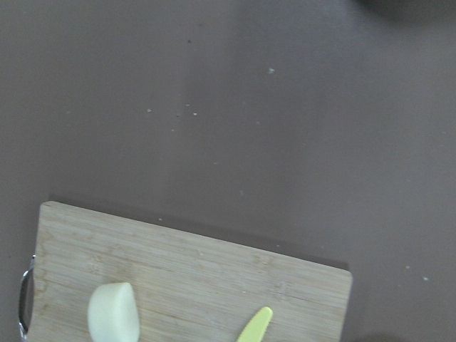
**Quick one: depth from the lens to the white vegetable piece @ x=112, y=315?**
The camera is 31 centimetres from the white vegetable piece @ x=112, y=315.

